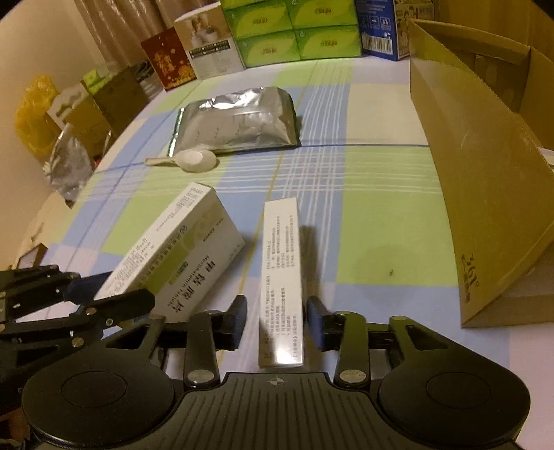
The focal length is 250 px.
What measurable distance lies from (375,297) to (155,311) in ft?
0.54

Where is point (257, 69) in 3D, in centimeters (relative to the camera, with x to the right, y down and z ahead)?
(-4.3, -38.6, 49.5)

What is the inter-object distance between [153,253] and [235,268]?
0.272ft

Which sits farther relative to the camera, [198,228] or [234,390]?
[198,228]

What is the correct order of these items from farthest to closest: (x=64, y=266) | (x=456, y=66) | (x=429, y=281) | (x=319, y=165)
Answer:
(x=64, y=266) → (x=319, y=165) → (x=429, y=281) → (x=456, y=66)

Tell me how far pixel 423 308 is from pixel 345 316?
109mm

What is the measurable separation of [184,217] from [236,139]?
178mm

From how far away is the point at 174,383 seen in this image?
5.4 cm

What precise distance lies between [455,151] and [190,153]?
0.30 metres

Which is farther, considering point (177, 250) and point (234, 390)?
point (177, 250)

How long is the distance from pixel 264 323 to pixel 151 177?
0.33m

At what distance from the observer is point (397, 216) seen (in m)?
0.21

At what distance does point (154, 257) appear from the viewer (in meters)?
0.16

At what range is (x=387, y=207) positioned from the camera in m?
0.22

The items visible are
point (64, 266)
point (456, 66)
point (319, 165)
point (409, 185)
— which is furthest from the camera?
point (64, 266)

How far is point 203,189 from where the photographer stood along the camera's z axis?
0.18m

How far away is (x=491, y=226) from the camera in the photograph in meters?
0.11

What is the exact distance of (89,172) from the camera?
36.63 inches

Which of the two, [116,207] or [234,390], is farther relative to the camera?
[116,207]

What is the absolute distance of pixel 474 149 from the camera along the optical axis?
125mm

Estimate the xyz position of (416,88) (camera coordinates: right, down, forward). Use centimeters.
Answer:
(18.6, -20.2, 26.5)

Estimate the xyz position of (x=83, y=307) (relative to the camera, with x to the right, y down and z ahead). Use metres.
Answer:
(-0.111, 0.039, 0.116)

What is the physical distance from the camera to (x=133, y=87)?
3.484 feet
